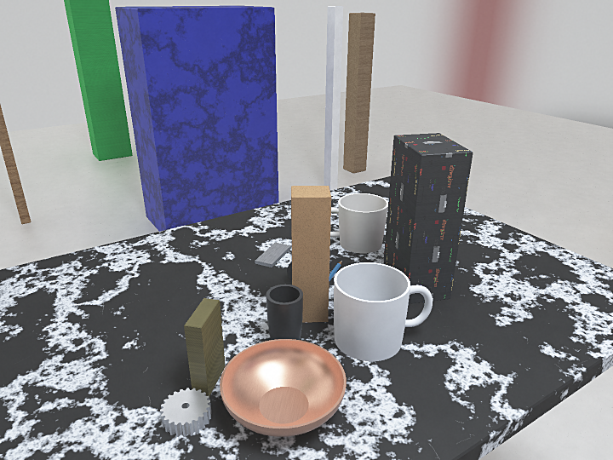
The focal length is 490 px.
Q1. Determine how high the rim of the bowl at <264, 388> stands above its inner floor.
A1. 37 mm

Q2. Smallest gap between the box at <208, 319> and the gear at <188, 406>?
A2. 5 mm

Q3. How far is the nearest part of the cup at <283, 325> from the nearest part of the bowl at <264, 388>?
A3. 34 mm

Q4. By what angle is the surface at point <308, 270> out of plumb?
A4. 0 degrees

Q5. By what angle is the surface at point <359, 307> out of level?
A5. 90 degrees

